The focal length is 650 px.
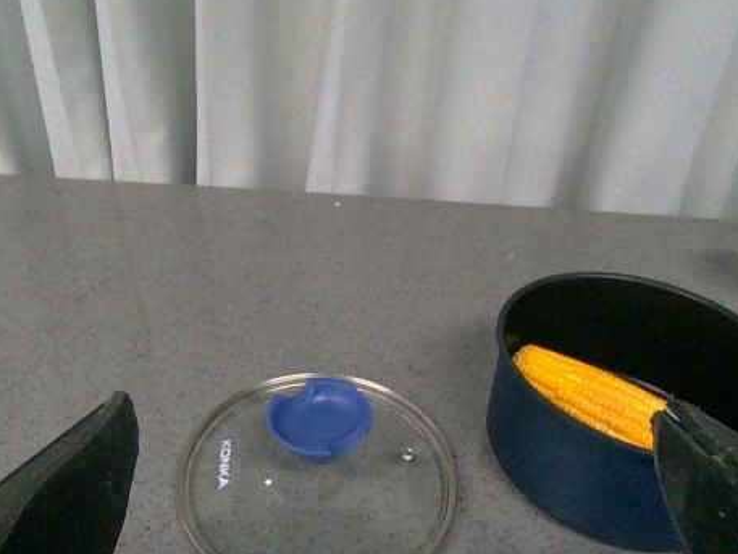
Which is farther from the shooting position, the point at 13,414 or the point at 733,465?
the point at 13,414

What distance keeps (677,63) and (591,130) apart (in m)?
0.105

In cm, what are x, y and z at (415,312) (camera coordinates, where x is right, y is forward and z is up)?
(3.9, 55.2, -3.0)

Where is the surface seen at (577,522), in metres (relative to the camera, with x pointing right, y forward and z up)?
(0.116, 0.364, -0.137)

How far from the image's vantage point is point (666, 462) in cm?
9.9

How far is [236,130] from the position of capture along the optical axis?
703 mm

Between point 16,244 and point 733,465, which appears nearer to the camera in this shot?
point 733,465

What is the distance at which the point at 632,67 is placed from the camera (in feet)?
2.200

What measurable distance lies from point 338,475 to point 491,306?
23.6 centimetres

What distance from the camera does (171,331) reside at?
512mm

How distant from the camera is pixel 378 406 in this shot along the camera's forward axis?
0.446m

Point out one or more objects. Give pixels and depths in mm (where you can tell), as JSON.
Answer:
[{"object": "glass lid", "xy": [318, 486]}, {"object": "pot", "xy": [566, 465], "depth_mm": 349}]

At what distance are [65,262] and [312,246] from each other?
0.783ft

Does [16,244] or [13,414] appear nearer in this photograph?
[13,414]

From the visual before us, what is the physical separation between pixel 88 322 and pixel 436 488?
315mm

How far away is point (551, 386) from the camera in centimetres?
39.1

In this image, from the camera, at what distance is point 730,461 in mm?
85

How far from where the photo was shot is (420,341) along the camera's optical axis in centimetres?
51.8
